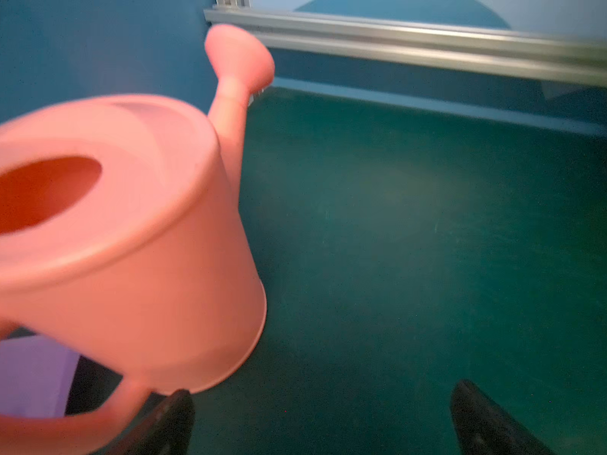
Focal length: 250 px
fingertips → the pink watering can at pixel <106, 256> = 0.078 m
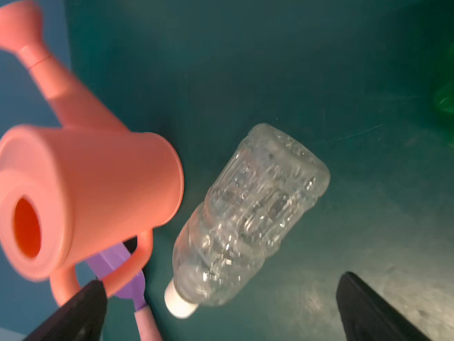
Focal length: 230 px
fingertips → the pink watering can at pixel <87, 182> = 0.096 m
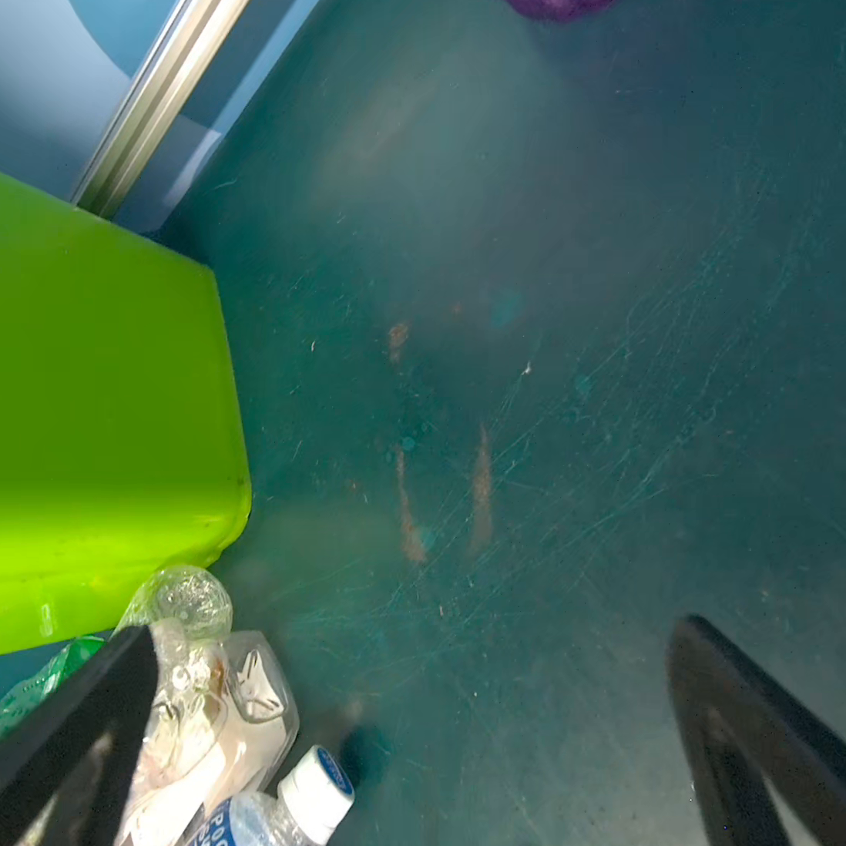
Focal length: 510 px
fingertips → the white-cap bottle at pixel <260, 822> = 0.212 m
